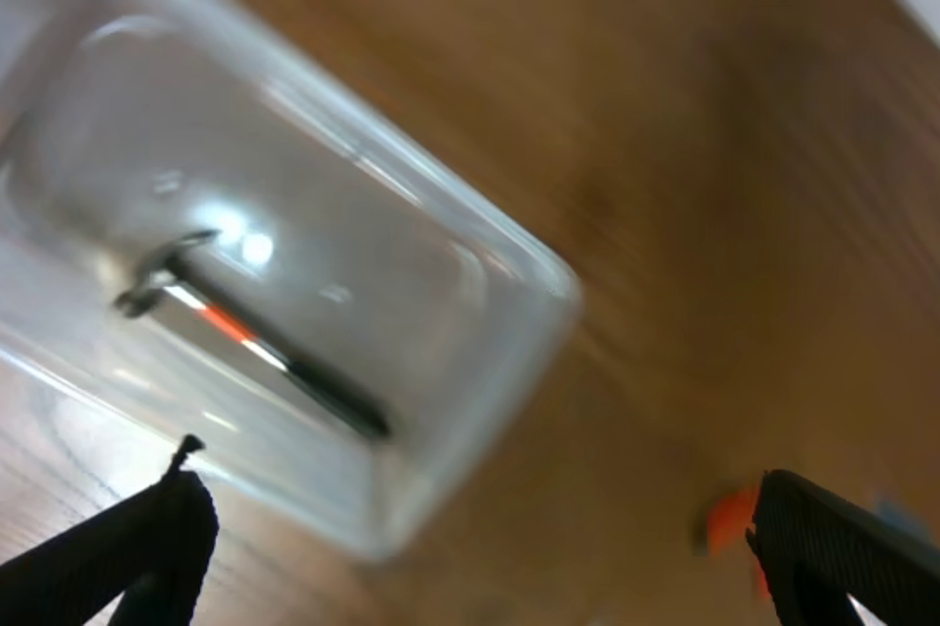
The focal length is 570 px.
Query: what's the side-to-side gap from the fingers to the hammer
Result: Left: 19.6cm
Query: Measured only along the gripper's pointing direction, how far away from the fingertips is the hammer?
Result: 25.2cm
